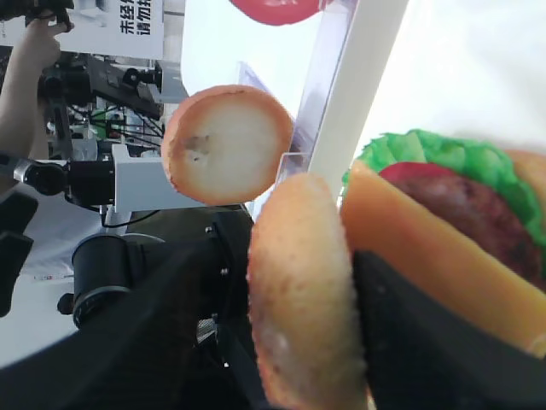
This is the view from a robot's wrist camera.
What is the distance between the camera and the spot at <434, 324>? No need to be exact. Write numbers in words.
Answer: Three inches
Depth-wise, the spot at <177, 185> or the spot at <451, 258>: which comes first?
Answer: The spot at <451, 258>
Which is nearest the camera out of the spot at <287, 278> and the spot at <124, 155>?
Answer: The spot at <287, 278>
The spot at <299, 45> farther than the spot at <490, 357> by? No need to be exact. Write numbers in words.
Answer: Ten inches
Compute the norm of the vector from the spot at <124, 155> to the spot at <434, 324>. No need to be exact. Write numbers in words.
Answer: Thirty-six inches
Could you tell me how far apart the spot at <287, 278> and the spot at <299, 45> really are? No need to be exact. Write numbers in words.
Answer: Ten inches
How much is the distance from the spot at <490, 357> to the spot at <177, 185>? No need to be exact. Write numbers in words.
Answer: Ten inches
